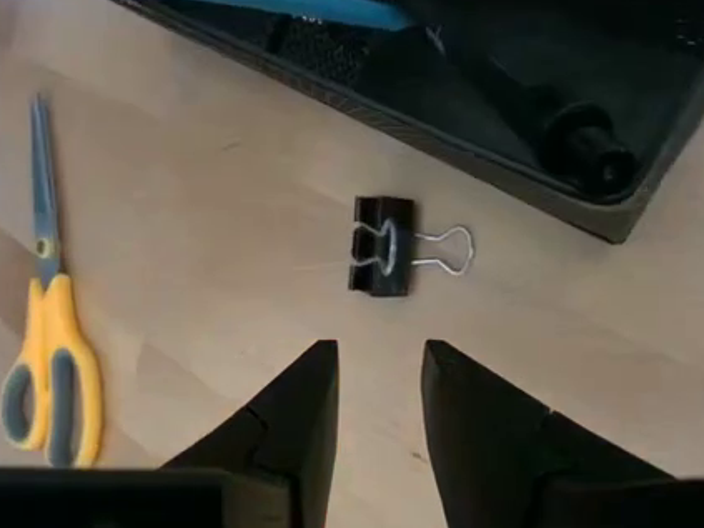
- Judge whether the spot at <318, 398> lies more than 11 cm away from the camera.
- No
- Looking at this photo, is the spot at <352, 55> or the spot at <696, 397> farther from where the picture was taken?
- The spot at <352, 55>
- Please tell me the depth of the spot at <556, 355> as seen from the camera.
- 16.6 cm
